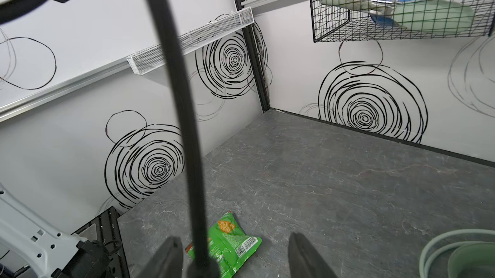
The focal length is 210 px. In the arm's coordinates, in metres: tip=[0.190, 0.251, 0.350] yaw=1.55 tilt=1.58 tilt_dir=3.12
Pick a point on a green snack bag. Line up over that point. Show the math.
Green snack bag: pixel (232, 247)
Going straight down, the gripper lands at: (232, 244)
Gap right in the picture ≈ -0.088 m
Gap up in the picture ≈ 0.208 m
Picture right, in the arm's axes = (cos(yaw), sin(yaw)) = (cos(1.55), sin(1.55)) = (0.021, 1.000)
Picture up, in the arm's axes = (-sin(yaw), cos(yaw)) = (-1.000, 0.021)
Move = gap right · picture right + gap up · picture up = -0.088 · (0.021, 1.000) + 0.208 · (-1.000, 0.021) = (-0.210, -0.084) m
Goal = tip + move = (0.190, 0.251) + (-0.210, -0.084) = (-0.020, 0.167) m
Distance to move = √((-0.210)² + (-0.084)²) = 0.226 m
Lined up before the move (within 0.02 m)? 0.226 ≥ 0.02, so no
